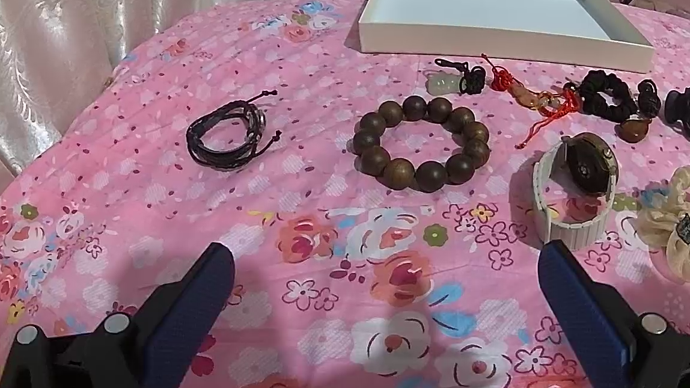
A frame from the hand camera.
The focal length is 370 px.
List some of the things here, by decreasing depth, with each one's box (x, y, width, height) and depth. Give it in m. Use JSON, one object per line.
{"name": "jade pendant", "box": [426, 72, 36, 24], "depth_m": 0.319}
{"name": "red string bracelet", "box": [481, 55, 99, 94], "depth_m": 0.319}
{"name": "black cord bracelet", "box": [186, 90, 95, 80], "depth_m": 0.273}
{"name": "brown wooden bead bracelet", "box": [352, 96, 138, 96], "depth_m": 0.228}
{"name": "white wristwatch", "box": [533, 133, 85, 117], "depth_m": 0.202}

